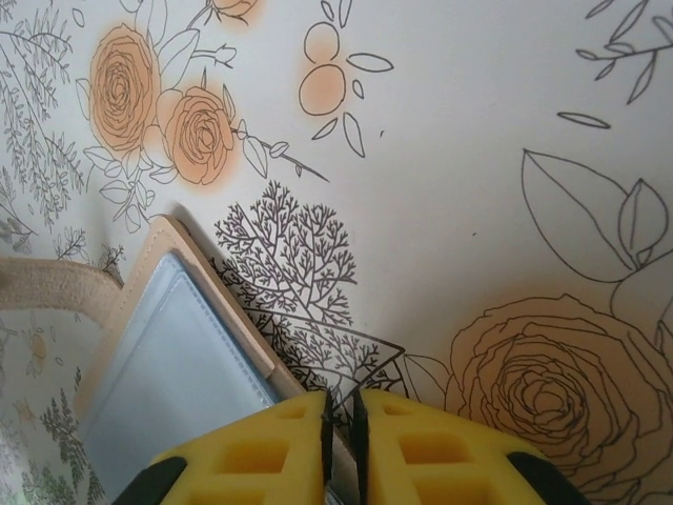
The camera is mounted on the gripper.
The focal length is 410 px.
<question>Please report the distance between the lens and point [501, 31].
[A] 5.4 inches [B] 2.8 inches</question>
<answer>[B]</answer>
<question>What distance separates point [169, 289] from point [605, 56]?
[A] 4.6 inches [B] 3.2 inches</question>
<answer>[A]</answer>
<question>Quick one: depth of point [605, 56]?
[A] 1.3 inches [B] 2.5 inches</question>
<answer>[B]</answer>
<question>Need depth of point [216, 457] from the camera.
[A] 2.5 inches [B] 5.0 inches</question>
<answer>[A]</answer>
